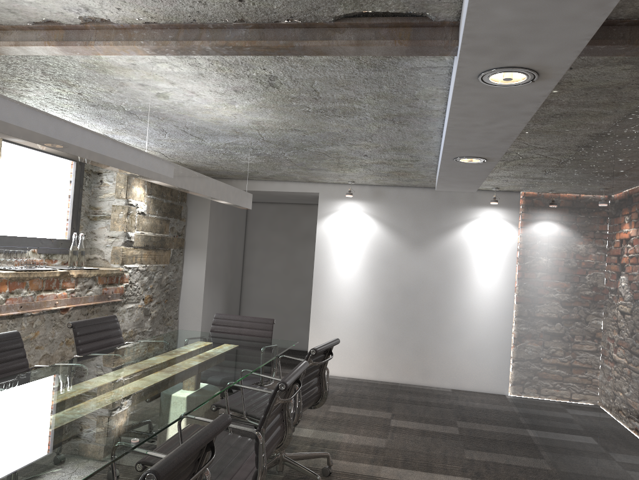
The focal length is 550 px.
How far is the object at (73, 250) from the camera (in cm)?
460.3
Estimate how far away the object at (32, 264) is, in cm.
420.9
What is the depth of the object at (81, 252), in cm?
469.4
